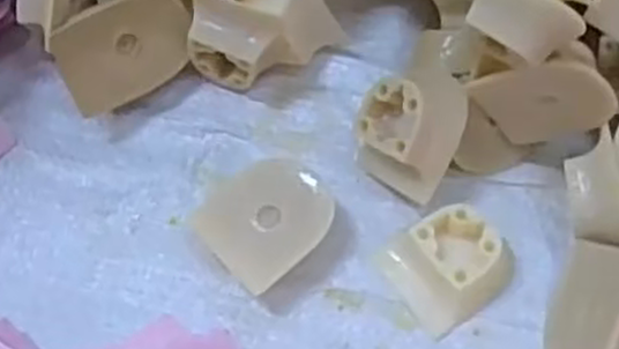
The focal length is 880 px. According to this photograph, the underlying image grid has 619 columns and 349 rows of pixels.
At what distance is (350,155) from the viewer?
0.371 metres

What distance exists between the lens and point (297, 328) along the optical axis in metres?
0.336

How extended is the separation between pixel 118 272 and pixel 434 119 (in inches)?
5.34

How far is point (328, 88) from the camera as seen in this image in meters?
0.383

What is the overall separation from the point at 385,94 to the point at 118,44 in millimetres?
109

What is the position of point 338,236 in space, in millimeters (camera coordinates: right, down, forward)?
(12, 25, 355)

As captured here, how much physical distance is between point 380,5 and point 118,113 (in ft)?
0.429

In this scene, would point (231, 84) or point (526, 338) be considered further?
point (231, 84)

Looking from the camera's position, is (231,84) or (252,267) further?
(231,84)

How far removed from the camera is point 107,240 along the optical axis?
0.352 metres

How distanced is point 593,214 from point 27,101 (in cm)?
23.3

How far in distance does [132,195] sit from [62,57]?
0.204ft

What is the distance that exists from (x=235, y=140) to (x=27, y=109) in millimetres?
89

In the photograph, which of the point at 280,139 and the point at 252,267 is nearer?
the point at 252,267

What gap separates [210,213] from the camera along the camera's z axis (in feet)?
1.124

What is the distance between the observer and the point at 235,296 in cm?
33.9

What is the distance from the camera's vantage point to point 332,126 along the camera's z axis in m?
0.377

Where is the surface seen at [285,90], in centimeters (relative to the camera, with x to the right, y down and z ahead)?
(-1.0, -3.6, 38.3)

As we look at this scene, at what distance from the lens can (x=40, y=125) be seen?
0.367m

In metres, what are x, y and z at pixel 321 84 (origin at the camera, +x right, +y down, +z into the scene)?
(0.005, -0.039, 0.383)

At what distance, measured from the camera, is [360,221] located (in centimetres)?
35.8
